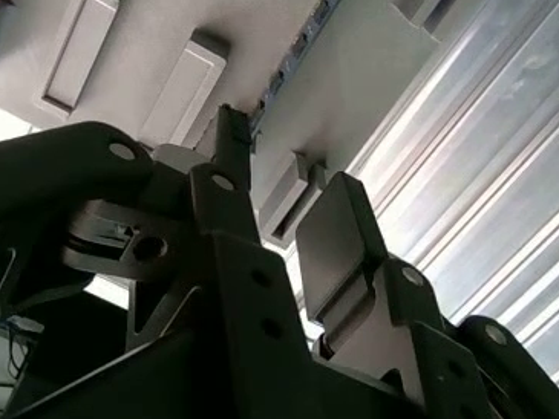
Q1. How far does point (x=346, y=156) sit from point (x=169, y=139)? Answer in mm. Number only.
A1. 81

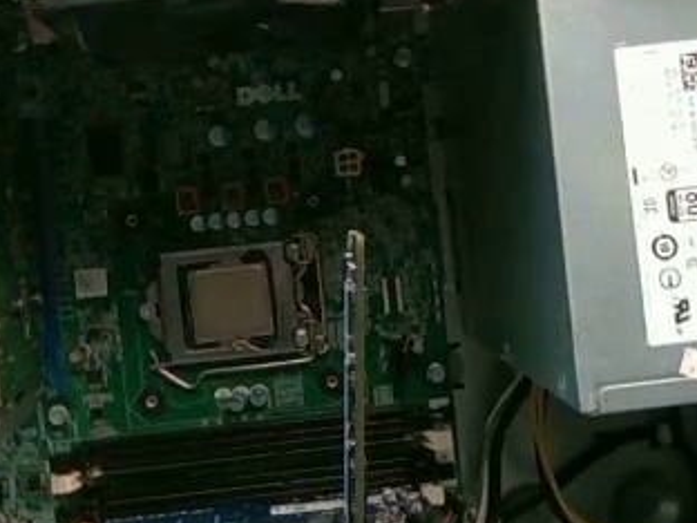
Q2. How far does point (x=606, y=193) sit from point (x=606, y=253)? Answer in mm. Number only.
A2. 16

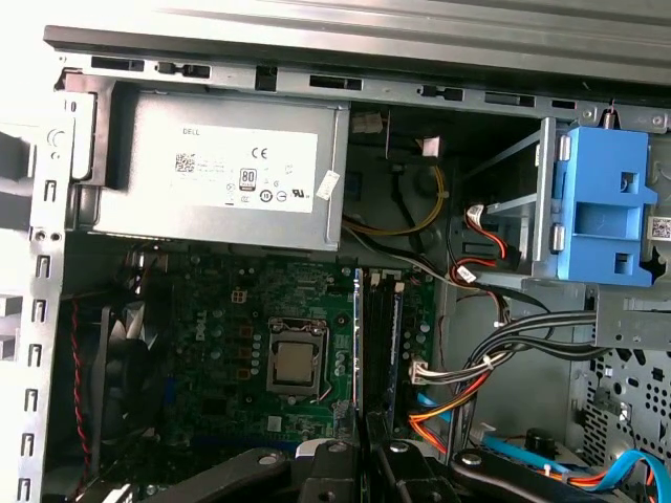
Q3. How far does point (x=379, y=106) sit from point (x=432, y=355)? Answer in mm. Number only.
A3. 236

